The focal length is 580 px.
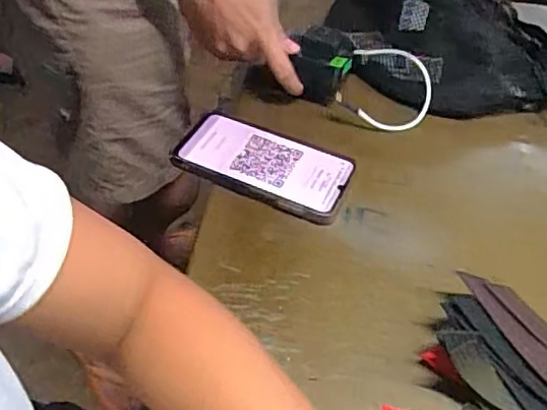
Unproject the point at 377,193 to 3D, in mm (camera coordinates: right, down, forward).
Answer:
(96, -10, 537)

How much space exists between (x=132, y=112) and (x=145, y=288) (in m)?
0.348

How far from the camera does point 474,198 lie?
1.757 ft

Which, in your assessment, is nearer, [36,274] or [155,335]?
[36,274]

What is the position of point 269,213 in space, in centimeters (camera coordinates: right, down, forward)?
(-0.3, 0.7, 50.4)

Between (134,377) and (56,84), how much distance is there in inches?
15.76

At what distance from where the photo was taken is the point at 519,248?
49.2cm

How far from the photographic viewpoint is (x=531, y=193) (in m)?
0.537

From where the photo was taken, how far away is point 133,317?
32.5cm

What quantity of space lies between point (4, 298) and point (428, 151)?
43.0 cm

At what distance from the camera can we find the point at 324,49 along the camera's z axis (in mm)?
624

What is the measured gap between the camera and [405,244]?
498 millimetres

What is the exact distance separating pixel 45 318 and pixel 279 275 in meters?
0.186

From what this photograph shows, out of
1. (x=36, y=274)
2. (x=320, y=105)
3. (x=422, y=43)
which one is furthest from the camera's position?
(x=422, y=43)

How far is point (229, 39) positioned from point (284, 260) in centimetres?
22.9

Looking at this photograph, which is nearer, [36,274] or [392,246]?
[36,274]

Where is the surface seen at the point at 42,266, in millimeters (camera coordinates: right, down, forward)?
(-108, 28, 272)

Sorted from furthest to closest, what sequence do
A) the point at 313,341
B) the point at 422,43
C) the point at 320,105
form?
the point at 422,43, the point at 320,105, the point at 313,341

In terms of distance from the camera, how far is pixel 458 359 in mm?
378

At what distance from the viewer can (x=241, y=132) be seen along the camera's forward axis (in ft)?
1.821

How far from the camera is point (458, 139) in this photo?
585mm

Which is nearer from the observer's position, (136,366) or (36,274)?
(36,274)
